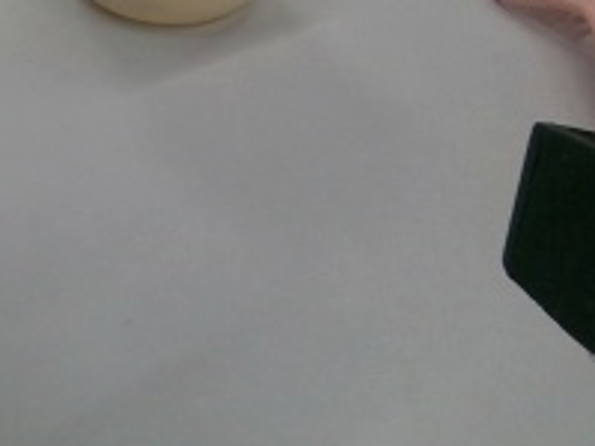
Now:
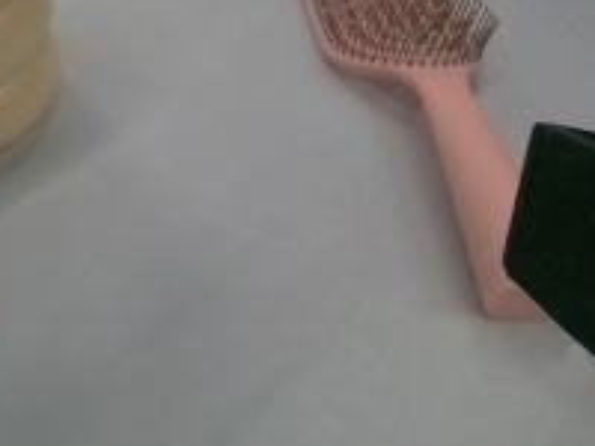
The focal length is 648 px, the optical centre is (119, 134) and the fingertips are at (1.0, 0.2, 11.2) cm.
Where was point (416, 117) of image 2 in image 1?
[580, 45]
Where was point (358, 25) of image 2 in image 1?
out of view
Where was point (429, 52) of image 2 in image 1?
out of view
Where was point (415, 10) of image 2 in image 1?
out of view
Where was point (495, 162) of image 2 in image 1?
out of view
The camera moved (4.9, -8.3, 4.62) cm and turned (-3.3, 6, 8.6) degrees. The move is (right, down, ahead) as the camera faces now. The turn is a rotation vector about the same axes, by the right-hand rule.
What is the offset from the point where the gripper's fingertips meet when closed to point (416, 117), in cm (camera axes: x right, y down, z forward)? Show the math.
In image 1: (580, 45)
Lens distortion: small
Corrected for the turn = (580, 45) rotated by (3.3, -6, -8.6) degrees = (470, -46)
Parallax in y = -46 - 117 = -163 px
Pixels from centre = -46 - 134 = -180 px
Depth = (focal length * move down - pixels from centre * move ahead) / parallax = (648 * (-8.3) - (-180) * 4.62) / (-163) = (-5378.4 - (-831.6)) / (-163) = -4546.8 / (-163) = 27.9 cm
Right of the camera = (x - centre x) * depth / focal length = (416 - 119) * 27.9 / 648 = 12.8 cm
Down from the camera = (y - centre y) * depth / focal length = (117 - 134) * 27.9 / 648 = -0.7 cm
From the fingertips = (right, down, depth) - fingertips = (12.8, -0.7, 27.9) - (1.0, 0.2, 11.2) = (11.8, -0.9, 16.7) cm
Between the fingers? no
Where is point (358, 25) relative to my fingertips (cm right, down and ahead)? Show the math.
In image 1: out of view, so can't triangulate
Depth by eye ≈ 30.8 cm
Right of the camera = (x - centre x) * depth / focal length = (358 - 119) * 30.8 / 648 = 11.4 cm
Down from the camera = (y - centre y) * depth / focal length = (25 - 134) * 30.8 / 648 = -5.2 cm
From the fingertips = (right, down, depth) - fingertips = (11.4, -5.2, 30.8) - (1.0, 0.2, 11.2) = (10.4, -5.4, 19.6) cm
Between the fingers? no
